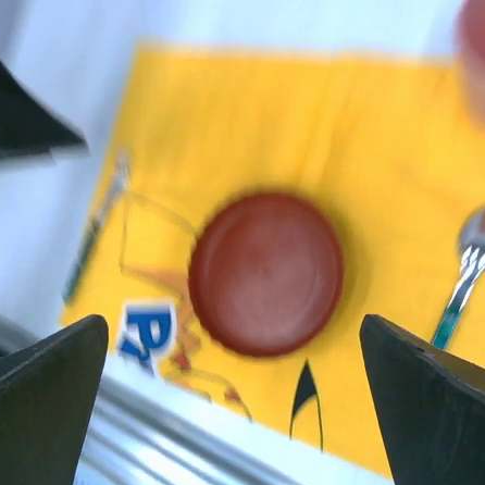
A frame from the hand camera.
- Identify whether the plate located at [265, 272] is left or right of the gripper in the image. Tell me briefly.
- Relative to my fingers, the plate located at [265, 272] is on my right.
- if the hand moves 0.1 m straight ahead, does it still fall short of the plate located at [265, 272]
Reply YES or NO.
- YES
